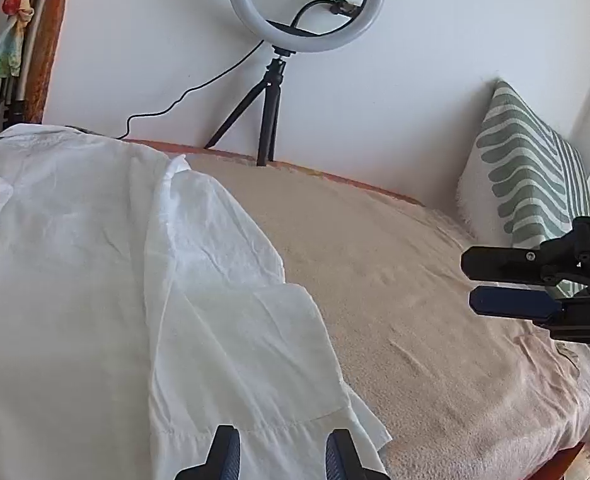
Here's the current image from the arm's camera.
For the log: distance between the beige blanket seen at x=430, y=302 and the spot at x=104, y=154?
A) 20.4 cm
B) 44.2 cm
B)
Is the spot at x=56, y=62 nearer the camera than the spot at x=154, y=399 is?
A) No
B) Yes
A)
Order the beige blanket seen at x=430, y=302 and the spot at x=94, y=400 by distance to the camera: which is closest?
A) the beige blanket seen at x=430, y=302
B) the spot at x=94, y=400
B)
Estimate how far from the lens the spot at x=28, y=178 is.
A) 64.2 cm
B) 34.5 cm
B)
depth of the spot at x=140, y=281
A) 46.1 cm
B) 13.3 cm
C) 7.1 cm
D) 24.7 cm
D)
